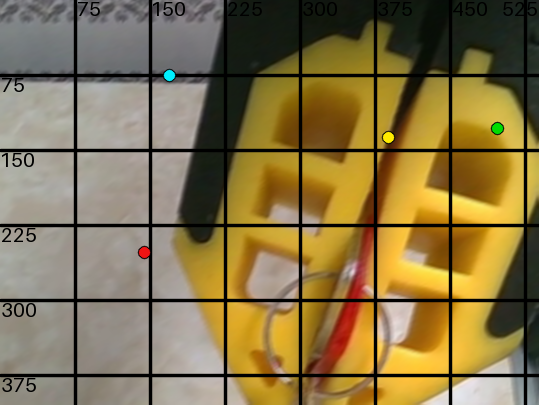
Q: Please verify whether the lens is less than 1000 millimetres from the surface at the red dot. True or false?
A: True
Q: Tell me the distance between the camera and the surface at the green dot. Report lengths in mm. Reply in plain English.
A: The surface at the green dot sits 88 millimetres from the camera.
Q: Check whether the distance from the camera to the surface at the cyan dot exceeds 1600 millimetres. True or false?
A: False
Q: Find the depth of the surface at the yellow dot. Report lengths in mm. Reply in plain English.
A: The surface at the yellow dot sits 99 millimetres from the camera.
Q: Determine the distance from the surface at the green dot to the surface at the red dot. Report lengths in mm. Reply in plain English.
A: The straight-line distance between the surface at the green dot and the surface at the red dot is 485 millimetres.
